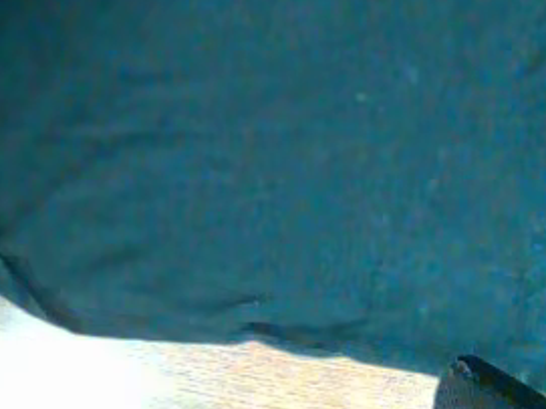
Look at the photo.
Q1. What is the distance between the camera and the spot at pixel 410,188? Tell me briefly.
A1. It's about 12.6 in away.

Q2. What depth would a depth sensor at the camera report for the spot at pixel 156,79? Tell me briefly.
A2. Roughly 13.7 in.

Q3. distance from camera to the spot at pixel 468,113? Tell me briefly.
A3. It's 12.2 in away.

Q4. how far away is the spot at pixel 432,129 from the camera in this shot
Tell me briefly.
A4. Around 12.4 in.

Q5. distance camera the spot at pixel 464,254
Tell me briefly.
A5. 12.5 in or so.

